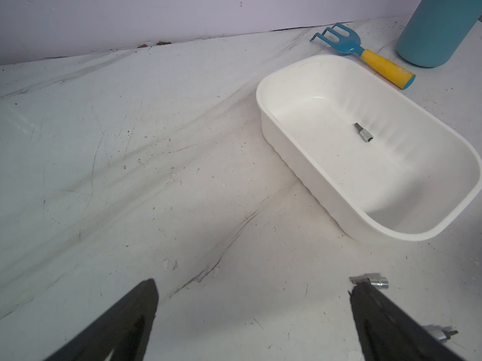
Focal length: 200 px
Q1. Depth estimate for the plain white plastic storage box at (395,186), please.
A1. 266 millimetres

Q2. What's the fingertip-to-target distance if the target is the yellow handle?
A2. 425 millimetres

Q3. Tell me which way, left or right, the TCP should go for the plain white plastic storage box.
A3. Right

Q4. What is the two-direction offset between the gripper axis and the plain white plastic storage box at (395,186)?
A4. Right: 181 millimetres, down: 41 millimetres

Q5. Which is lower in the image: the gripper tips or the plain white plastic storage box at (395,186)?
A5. The gripper tips

